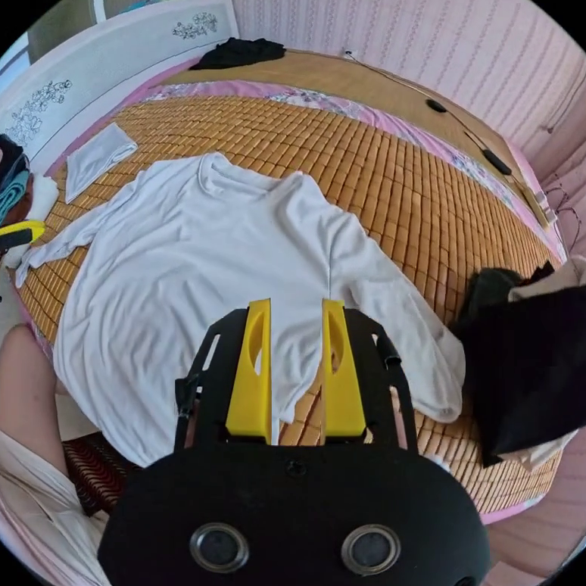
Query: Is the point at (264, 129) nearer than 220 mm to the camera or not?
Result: No
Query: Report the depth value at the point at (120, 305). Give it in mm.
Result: 260 mm
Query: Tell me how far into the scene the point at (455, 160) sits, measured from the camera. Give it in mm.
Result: 460 mm
